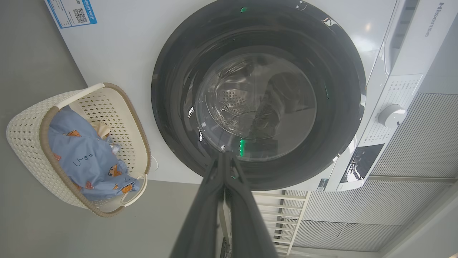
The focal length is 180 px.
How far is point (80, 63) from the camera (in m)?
0.404
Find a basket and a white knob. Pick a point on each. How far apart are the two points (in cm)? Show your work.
Basket: pixel (101, 103), depth ≈ 43.2 cm
White knob: pixel (391, 116), depth ≈ 37.9 cm
Gap across the image ≈ 67.7 cm
Depth gap = 43.2 - 37.9 = 5.3 cm
Distance = √(gap across the image² + depth gap²) = √(67.7² + 5.3²) = 67.9 cm
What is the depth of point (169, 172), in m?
0.604
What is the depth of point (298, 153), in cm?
45.3
